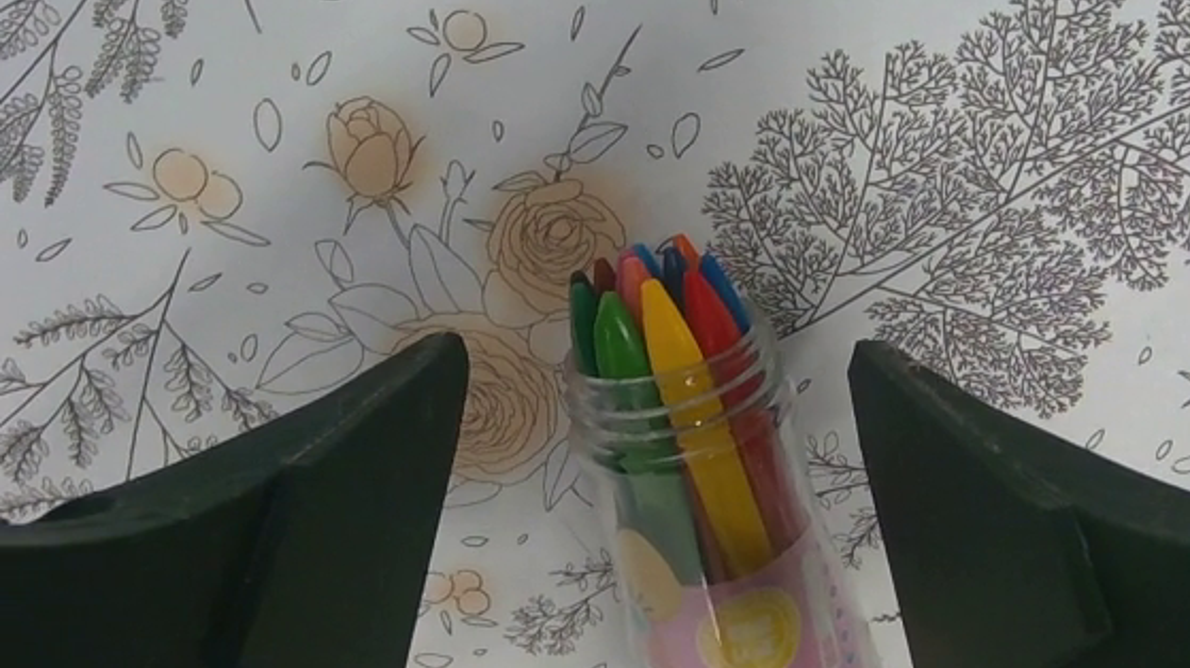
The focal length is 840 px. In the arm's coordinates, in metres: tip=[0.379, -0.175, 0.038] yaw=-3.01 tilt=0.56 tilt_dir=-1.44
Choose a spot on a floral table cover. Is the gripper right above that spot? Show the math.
Floral table cover: at (967, 32)
Spot straight below the gripper: (656, 355)
Error right in the image ≈ 0.056 m
Error up in the image ≈ 0.054 m
Image right, in the arm's axes = (cos(yaw), sin(yaw)) = (cos(-3.01), sin(-3.01)) = (-0.991, -0.131)
Image up, in the arm's axes = (-sin(yaw), cos(yaw)) = (0.131, -0.991)
Move = error right · image right + error up · image up = 0.056 · (-0.991, -0.131) + 0.054 · (0.131, -0.991) = (-0.048, -0.061) m
Goal = tip + move = (0.379, -0.175) + (-0.048, -0.061) = (0.331, -0.236) m
Length of the move = √((-0.048)² + (-0.061)²) = 0.078 m
Lined up (within 0.02 m)? 0.078 ≥ 0.02, so no
